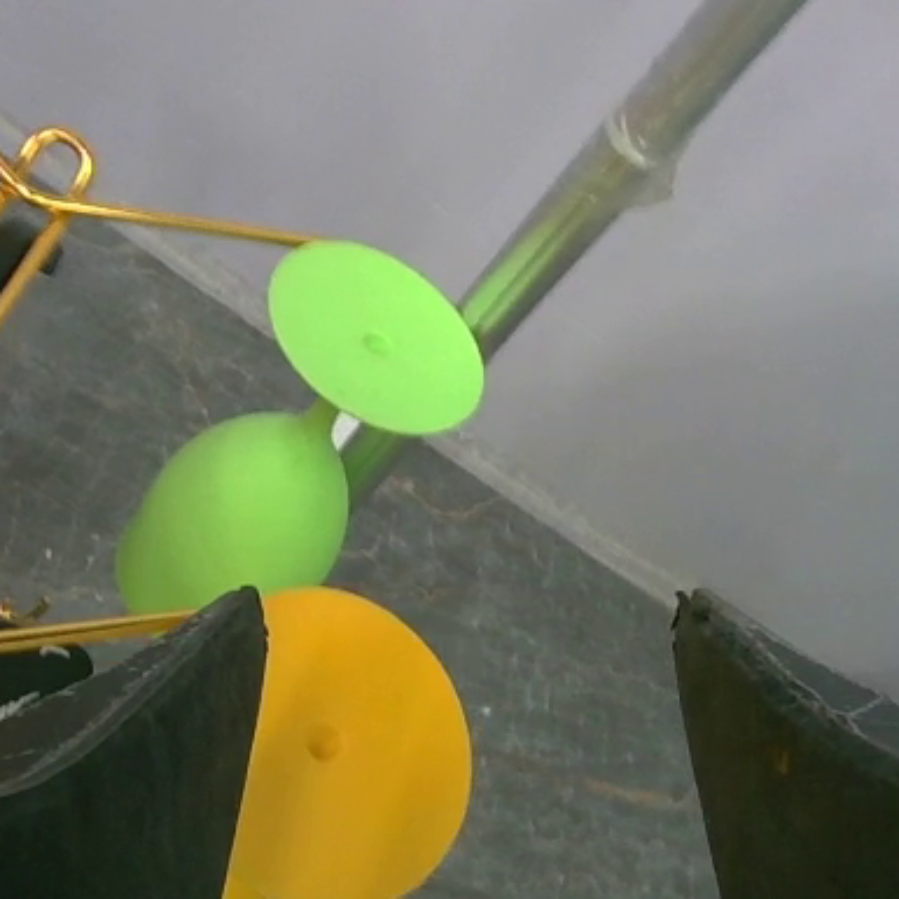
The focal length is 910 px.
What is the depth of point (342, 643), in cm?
22.5
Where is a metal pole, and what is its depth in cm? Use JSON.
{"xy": [622, 171], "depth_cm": 25.5}
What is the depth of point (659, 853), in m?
0.578
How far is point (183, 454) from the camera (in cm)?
34.7
